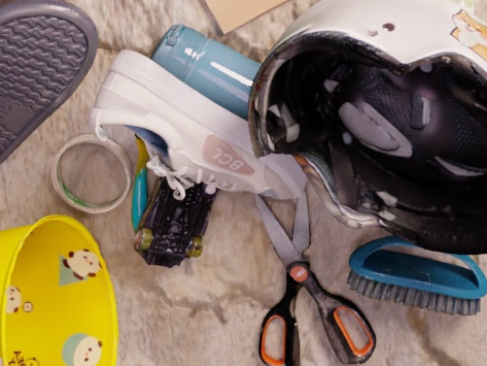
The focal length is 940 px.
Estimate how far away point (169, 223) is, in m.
0.96
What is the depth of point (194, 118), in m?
0.85
